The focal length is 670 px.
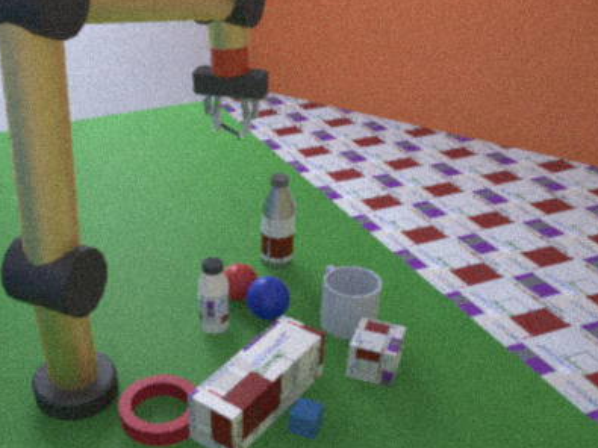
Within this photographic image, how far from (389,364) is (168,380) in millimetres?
291

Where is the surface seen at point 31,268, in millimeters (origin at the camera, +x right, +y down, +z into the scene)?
(-302, 49, 722)

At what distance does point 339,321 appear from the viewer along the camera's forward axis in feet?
3.211

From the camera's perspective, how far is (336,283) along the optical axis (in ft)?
3.386

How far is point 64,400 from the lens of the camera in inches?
31.12

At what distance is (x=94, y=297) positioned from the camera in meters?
0.768

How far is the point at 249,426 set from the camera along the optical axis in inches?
30.45

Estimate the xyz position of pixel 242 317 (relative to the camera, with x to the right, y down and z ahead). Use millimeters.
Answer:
(-85, 144, 1025)

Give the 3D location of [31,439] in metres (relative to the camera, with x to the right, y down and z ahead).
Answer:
(-0.332, 0.268, 0.773)

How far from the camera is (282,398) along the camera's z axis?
2.728 ft

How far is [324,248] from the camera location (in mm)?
1219

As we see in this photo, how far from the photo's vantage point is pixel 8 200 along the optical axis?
4.420ft

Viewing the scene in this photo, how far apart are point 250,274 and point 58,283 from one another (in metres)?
0.383

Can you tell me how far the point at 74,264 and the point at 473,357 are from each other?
0.570 meters

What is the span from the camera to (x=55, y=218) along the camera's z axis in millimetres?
703
